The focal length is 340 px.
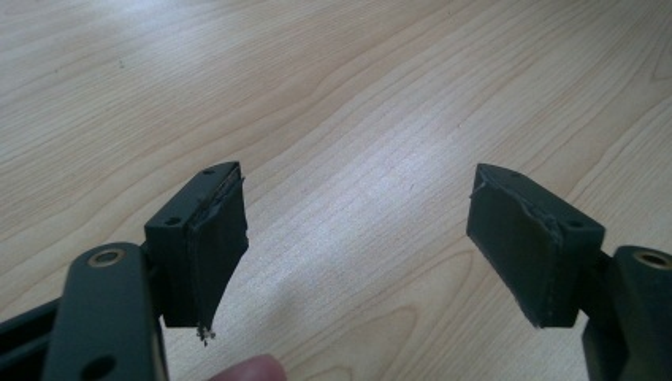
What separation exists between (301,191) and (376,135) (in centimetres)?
5.2

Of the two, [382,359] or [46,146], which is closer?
[382,359]

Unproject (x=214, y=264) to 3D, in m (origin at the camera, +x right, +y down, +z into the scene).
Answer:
(-0.030, 0.018, 0.085)

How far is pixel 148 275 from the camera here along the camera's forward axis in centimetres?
7.0

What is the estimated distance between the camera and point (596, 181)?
0.181m

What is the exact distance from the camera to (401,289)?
15.1 cm

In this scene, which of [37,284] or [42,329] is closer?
[42,329]

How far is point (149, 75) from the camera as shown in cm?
20.1

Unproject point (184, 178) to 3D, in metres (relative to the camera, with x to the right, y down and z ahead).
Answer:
(-0.075, -0.006, 0.171)

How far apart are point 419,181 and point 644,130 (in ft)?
0.466

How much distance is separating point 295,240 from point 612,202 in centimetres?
16.3

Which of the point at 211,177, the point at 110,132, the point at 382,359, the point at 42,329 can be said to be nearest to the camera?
the point at 42,329

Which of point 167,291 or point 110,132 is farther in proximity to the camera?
point 110,132

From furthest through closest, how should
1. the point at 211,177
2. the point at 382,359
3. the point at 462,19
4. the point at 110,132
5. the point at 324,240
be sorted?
the point at 462,19, the point at 110,132, the point at 324,240, the point at 382,359, the point at 211,177

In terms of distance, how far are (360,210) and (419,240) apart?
0.031 m

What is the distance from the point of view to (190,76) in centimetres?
20.1

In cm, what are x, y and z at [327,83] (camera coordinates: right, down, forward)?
(-0.4, -6.3, 20.4)

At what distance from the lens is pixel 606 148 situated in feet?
0.627

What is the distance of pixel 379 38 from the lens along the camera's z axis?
223mm

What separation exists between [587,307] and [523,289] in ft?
0.045

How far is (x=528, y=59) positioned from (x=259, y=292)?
21.7 centimetres

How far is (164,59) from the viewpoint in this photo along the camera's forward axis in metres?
0.207

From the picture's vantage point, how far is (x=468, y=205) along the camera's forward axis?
171 millimetres
